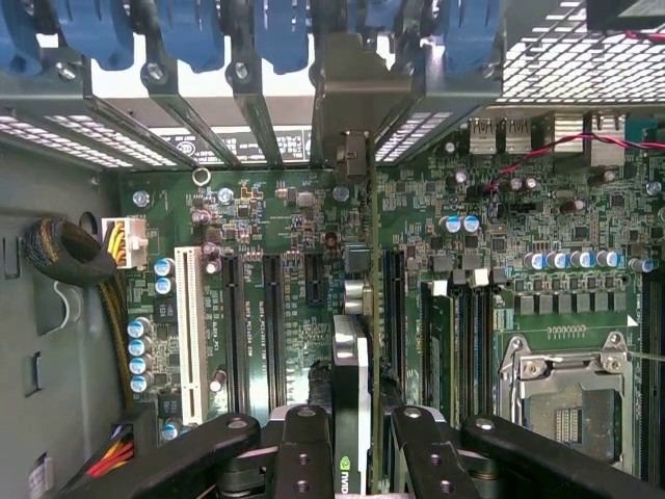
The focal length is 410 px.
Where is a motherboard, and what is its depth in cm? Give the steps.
Pixel: (513, 296)
Endpoints: (129, 288), (656, 313)
Size in pixels = √((656 − 129)² + (313 − 288)²) = 528 px
Real size ≈ 28.1 cm
Distance from the camera = focal length × real size / size in pixels = 410 × 28.1 / 528 = 21.8 cm
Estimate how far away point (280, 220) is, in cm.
20.8
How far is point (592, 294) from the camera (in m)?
0.22
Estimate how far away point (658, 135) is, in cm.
21.4
